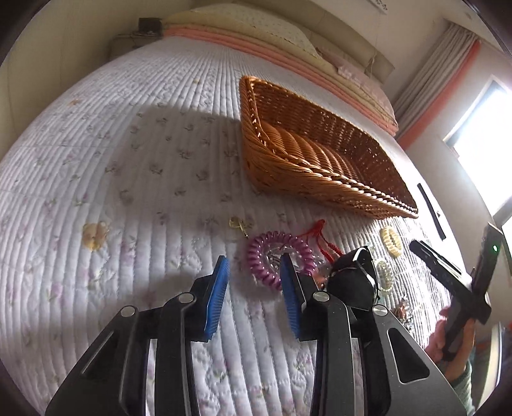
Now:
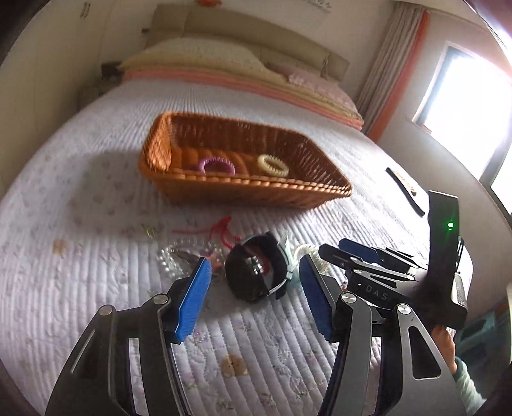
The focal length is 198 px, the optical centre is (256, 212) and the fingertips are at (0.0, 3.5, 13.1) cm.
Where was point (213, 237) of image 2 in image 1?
[310, 242]
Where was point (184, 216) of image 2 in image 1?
[274, 209]
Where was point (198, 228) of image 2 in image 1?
[293, 229]
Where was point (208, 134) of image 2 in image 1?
[289, 114]
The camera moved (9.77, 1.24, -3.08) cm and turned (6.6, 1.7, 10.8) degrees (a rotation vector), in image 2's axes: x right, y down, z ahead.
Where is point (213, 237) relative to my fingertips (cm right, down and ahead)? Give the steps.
Same point in image 1: (310, 242)
Lens distortion: small
Without the rotation = (310, 242) rotated by (-6.6, -1.7, -10.8) degrees = (312, 255)
Shift in x = 312 − 213 = 99 px
Pixels from centre = 312 − 256 = 56 px
Depth = (focal length × move right − pixels from centre × move ahead) / shift = (198 × 9.77 − 56 × (-3.08)) / 99 = (1934.46 − (-172.48)) / 99 = 2106.94 / 99 = 21.3 cm
Right of the camera ≈ -4.7 cm
Down from the camera ≈ 2.8 cm
Offset = (right, down, depth) − fingertips = (-4.7, 2.8, 21.3) − (0.0, 3.5, 13.1) = (-4.7, -0.7, 8.2) cm
Between the fingers? no
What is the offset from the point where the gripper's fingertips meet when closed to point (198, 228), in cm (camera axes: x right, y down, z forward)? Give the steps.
Same point in image 1: (293, 229)
Lens distortion: small
Without the rotation = (293, 229) rotated by (-6.6, -1.7, -10.8) degrees = (292, 245)
Shift in x = 292 − 198 = 94 px
Pixels from centre = 292 − 256 = 36 px
Depth = (focal length × move right − pixels from centre × move ahead) / shift = (198 × 9.77 − 36 × (-3.08)) / 94 = (1934.46 − (-110.88)) / 94 = 2045.34 / 94 = 21.8 cm
Right of the camera ≈ -6.6 cm
Down from the camera ≈ 1.9 cm
Offset = (right, down, depth) − fingertips = (-6.6, 1.9, 21.8) − (0.0, 3.5, 13.1) = (-6.6, -1.6, 8.7) cm
Between the fingers? no
